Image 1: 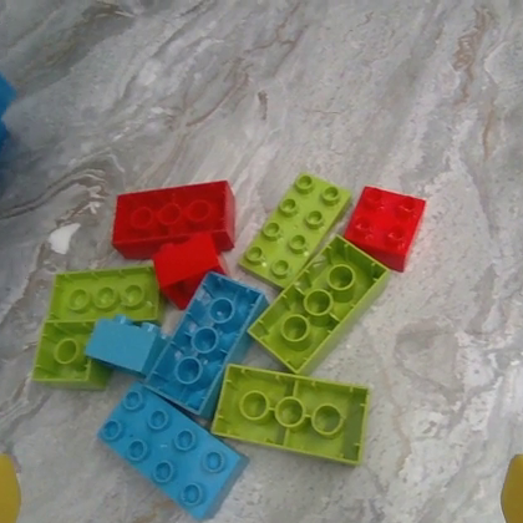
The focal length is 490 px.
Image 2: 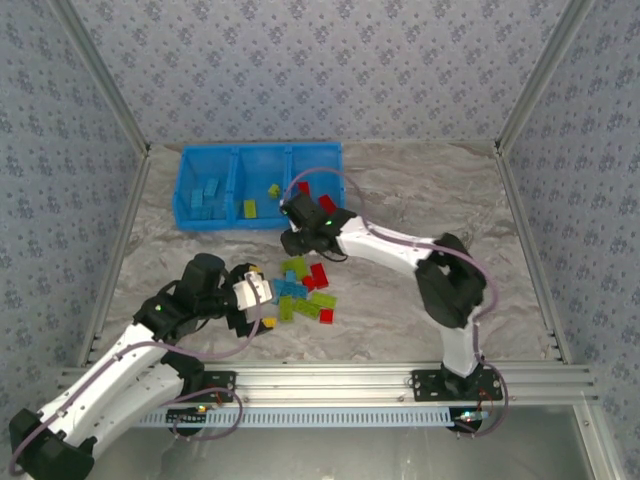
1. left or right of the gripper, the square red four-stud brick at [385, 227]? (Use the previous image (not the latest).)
Right.
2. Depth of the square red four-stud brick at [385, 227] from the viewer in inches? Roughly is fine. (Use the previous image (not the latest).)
9 inches.
